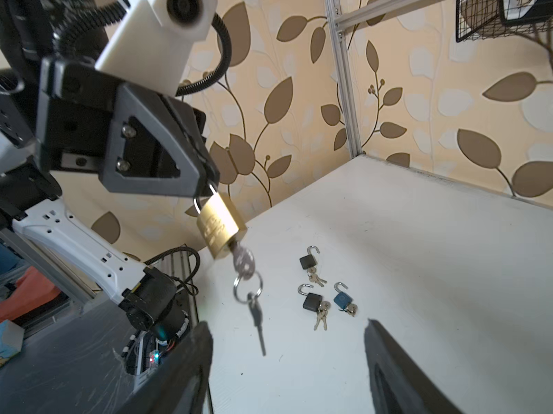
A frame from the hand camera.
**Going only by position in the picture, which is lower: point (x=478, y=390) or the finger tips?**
point (x=478, y=390)

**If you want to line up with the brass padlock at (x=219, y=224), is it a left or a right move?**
left

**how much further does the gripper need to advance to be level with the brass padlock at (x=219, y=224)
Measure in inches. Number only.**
1.6

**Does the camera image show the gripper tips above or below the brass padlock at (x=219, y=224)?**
below

